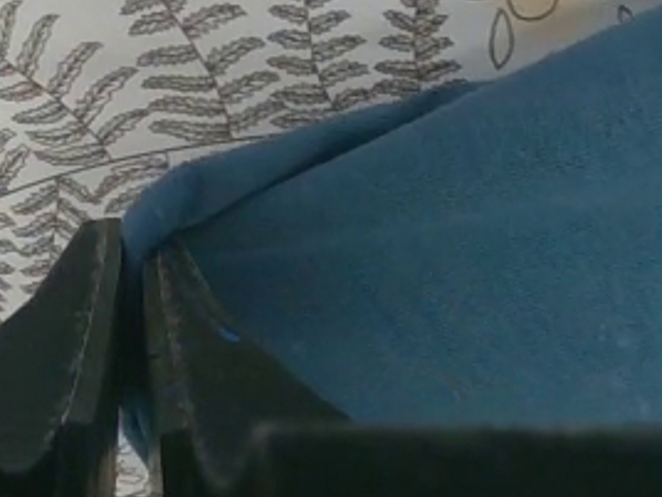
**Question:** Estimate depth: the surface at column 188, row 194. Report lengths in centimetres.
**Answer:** Approximately 14.6 cm.

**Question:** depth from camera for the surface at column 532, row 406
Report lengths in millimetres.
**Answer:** Roughly 172 mm from the viewpoint.

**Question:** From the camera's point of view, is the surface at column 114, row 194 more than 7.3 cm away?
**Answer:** yep

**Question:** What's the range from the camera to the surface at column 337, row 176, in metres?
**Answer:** I'd say 0.157 m.

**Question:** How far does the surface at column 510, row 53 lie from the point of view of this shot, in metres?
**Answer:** Somewhere near 0.151 m.

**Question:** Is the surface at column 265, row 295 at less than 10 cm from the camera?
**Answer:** nope

